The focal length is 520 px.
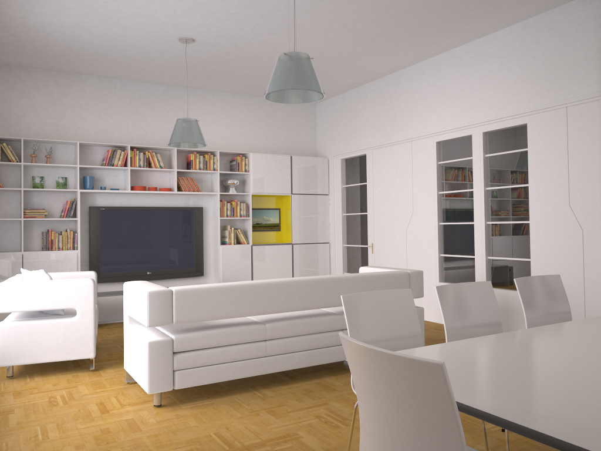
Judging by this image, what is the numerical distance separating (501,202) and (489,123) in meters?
0.93

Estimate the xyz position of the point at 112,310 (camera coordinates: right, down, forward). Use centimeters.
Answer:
(-269, 138, 745)

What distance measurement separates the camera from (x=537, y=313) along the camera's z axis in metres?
3.40

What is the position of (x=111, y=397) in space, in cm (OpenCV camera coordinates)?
(-145, 140, 399)

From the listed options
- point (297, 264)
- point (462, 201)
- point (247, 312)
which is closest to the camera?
point (247, 312)

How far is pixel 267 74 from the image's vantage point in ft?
24.7

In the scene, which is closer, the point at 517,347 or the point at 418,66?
the point at 517,347

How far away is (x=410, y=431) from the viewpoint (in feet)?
4.98

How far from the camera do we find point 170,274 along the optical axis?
308 inches

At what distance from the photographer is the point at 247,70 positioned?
733 cm

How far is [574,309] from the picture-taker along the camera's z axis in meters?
5.20

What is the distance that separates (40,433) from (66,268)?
12.9 ft

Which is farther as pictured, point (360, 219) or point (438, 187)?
point (360, 219)

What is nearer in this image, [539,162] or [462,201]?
[539,162]

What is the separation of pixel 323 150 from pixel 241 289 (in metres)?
5.50

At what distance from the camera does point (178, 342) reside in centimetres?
377

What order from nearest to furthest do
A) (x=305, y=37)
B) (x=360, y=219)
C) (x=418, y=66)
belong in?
(x=305, y=37), (x=418, y=66), (x=360, y=219)

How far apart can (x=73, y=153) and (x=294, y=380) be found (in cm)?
481

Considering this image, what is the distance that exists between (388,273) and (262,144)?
15.3ft

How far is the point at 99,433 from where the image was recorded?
3.29 meters

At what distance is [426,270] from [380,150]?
196 cm

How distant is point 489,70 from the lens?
608 cm

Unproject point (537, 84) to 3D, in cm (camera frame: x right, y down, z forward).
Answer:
(253, -138, 554)
